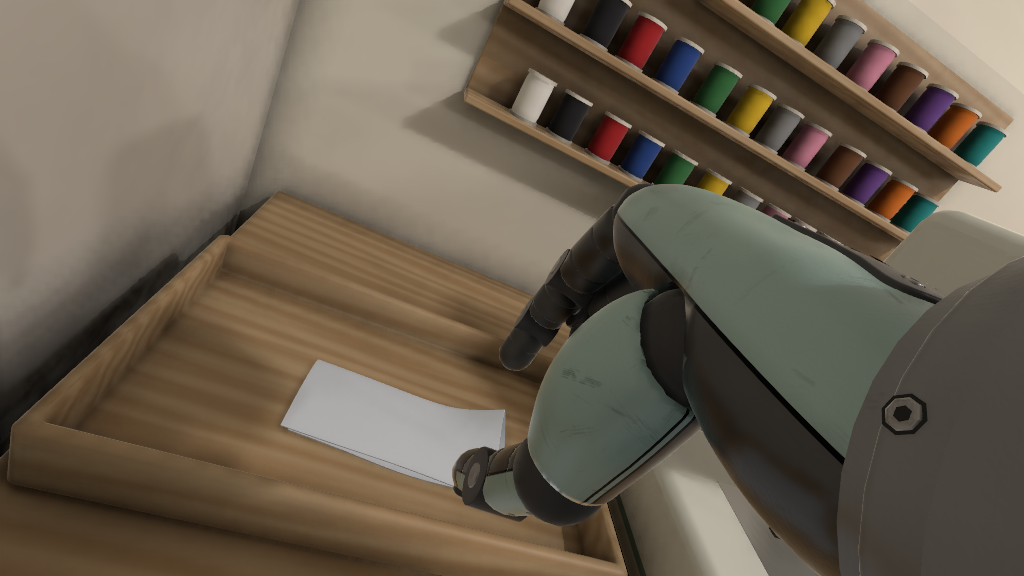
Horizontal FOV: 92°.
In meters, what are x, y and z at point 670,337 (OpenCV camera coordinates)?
(0.027, 0.008, 0.085)

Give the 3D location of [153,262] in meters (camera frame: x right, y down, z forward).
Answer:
(-0.273, -0.019, 0.378)

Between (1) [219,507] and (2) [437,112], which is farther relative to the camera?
(2) [437,112]

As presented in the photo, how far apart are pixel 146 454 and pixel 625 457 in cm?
21.5

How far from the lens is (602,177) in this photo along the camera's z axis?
1.874 ft

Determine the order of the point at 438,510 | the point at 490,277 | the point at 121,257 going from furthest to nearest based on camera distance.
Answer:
the point at 490,277 → the point at 121,257 → the point at 438,510

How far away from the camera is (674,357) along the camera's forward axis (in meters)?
0.084

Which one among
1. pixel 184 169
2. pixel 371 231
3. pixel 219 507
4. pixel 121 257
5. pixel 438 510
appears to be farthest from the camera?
pixel 371 231

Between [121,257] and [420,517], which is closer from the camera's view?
[420,517]

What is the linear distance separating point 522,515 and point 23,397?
1.026 feet

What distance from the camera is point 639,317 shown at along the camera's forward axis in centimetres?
9.0

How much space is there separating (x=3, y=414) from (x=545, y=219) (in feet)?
1.555

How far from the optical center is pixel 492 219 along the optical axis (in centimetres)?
58.4

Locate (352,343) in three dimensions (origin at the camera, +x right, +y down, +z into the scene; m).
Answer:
(-0.121, 0.042, 0.376)

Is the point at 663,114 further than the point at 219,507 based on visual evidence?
Yes

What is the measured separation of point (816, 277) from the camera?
2.76 inches

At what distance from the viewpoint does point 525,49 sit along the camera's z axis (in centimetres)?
49.4

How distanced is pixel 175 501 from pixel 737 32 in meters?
0.591

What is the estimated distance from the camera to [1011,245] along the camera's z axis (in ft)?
0.779

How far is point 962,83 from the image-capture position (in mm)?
549

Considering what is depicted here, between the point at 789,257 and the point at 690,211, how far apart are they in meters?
0.029

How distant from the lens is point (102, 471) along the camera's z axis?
209 mm

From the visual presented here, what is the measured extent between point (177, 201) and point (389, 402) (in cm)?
22.5
